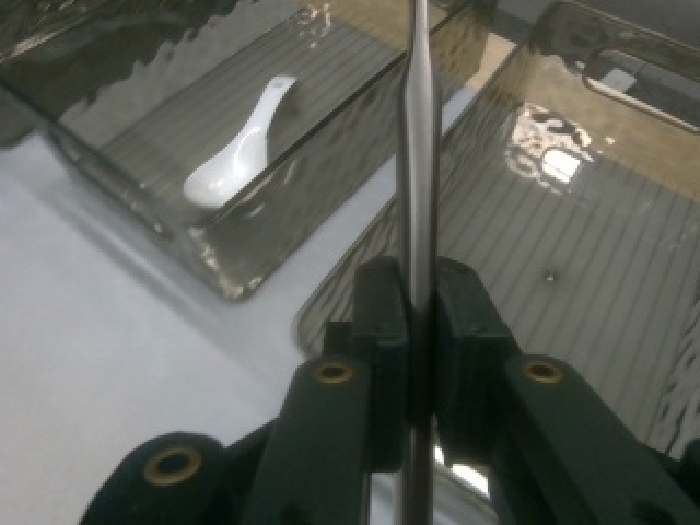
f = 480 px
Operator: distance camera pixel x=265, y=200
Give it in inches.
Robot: 8.5
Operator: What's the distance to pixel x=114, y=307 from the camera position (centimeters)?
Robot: 25.6
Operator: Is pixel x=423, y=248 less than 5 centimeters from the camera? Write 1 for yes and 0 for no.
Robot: 0
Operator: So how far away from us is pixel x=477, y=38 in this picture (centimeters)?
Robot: 31.3
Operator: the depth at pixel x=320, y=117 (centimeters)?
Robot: 32.5
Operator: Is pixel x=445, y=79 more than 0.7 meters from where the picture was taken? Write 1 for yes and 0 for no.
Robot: 0
